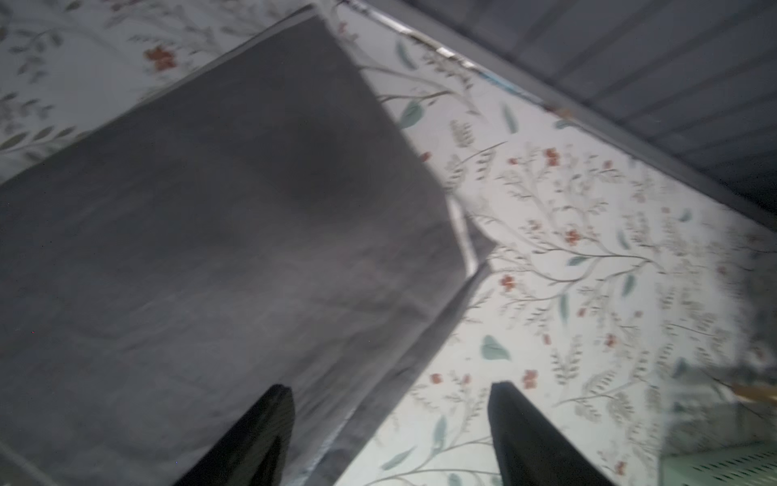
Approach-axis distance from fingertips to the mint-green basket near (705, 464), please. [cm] Around 8.7 centimetres forward.
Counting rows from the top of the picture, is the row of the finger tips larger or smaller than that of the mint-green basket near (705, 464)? The row number is smaller for the finger tips.
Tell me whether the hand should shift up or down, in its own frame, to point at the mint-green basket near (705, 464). It's down in the gripper's frame.
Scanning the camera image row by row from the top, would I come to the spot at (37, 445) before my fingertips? No.
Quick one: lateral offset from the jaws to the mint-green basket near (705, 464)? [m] Looks like 0.322 metres right.
